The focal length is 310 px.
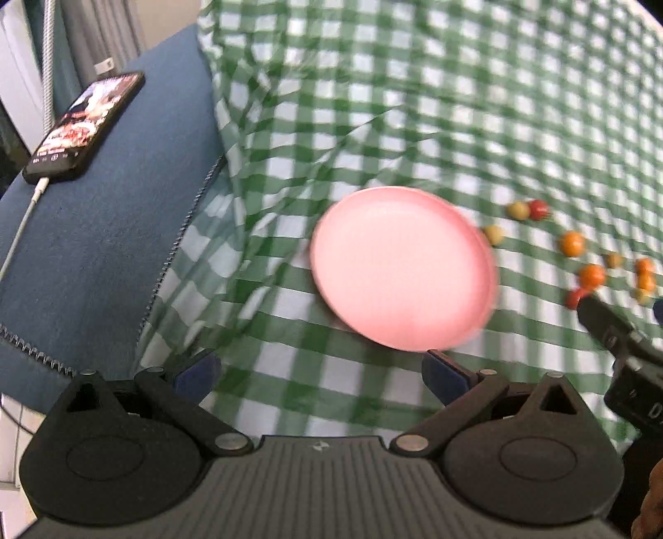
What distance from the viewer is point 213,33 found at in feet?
1.047

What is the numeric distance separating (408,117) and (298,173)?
0.747 ft

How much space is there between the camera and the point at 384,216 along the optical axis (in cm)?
34.5

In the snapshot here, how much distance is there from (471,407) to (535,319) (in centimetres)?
30.3

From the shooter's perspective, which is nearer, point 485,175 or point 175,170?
point 175,170

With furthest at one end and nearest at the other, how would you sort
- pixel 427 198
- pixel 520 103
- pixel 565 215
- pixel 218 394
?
pixel 520 103 → pixel 565 215 → pixel 427 198 → pixel 218 394

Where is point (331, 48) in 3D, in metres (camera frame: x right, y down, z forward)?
(0.014, -0.379, 0.410)

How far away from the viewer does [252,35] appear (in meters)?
0.364

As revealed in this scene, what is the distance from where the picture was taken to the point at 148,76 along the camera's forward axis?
0.816ft

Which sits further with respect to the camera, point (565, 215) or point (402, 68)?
point (402, 68)

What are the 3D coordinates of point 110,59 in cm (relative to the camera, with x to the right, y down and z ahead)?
(-46.6, -47.5, 42.0)

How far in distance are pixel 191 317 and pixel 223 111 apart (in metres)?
0.227

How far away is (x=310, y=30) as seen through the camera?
0.388 metres

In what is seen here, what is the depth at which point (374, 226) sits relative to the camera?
0.339m

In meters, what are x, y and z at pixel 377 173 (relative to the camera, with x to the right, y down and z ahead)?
(0.072, -0.136, 0.389)

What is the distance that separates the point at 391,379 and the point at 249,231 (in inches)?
8.08

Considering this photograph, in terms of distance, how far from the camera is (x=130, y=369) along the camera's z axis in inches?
8.18

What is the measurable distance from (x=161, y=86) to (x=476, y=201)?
0.419 m

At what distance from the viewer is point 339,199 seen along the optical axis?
36.7 cm

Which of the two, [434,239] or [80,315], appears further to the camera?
[434,239]

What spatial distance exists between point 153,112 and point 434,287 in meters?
0.338

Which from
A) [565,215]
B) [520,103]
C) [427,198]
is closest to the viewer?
[427,198]

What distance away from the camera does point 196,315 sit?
26.1 cm
